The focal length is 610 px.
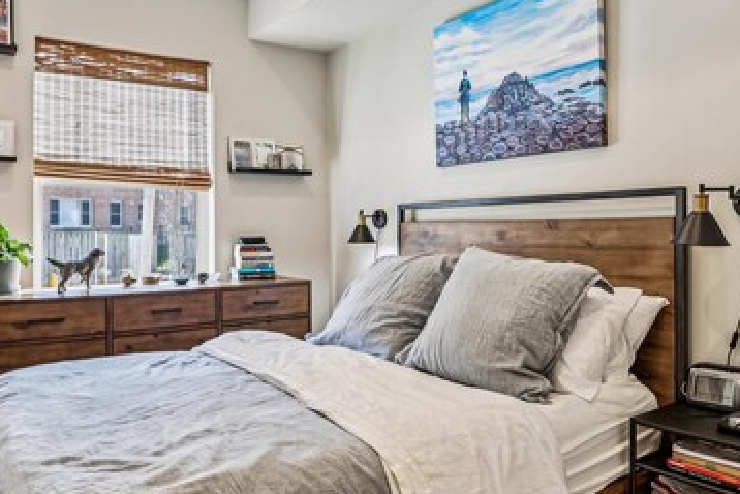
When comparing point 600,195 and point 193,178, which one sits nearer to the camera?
point 600,195

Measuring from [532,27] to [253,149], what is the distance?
6.49 ft

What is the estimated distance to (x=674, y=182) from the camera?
237 centimetres

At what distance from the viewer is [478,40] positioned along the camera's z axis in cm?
305

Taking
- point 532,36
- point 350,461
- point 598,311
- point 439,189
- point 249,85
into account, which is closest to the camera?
point 350,461

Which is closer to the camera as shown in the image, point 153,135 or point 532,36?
point 532,36

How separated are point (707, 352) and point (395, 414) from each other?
4.21 ft

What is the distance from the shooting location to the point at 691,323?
91.6 inches

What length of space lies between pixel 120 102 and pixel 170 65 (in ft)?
1.30

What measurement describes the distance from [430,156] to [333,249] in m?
1.23

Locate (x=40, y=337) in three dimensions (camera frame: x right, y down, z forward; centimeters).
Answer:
(-160, 44, 295)

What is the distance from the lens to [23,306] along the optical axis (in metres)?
2.89

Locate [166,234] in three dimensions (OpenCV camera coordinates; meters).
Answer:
(-1.30, -0.08, 3.88)

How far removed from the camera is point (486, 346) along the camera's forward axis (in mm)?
2126

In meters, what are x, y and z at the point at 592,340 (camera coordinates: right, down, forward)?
(0.79, 0.33, 2.22)

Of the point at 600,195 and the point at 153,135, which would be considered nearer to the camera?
the point at 600,195

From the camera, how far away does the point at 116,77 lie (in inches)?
142

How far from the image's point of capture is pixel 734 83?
7.20 feet

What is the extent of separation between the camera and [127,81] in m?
3.65

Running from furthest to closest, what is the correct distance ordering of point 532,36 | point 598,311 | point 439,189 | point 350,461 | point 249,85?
point 249,85, point 439,189, point 532,36, point 598,311, point 350,461

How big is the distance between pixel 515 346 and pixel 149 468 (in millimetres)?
1223

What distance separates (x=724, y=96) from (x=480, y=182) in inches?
47.2

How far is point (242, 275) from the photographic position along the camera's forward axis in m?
3.82
